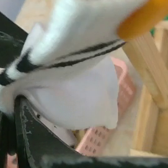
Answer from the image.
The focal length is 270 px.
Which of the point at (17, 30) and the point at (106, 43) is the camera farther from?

The point at (17, 30).

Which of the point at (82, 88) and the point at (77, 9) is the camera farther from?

The point at (82, 88).

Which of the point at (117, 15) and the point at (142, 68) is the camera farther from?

The point at (142, 68).

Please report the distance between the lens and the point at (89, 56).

12.4 cm.

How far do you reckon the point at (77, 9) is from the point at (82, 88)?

7.4 cm.

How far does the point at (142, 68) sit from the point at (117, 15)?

27.3 cm.

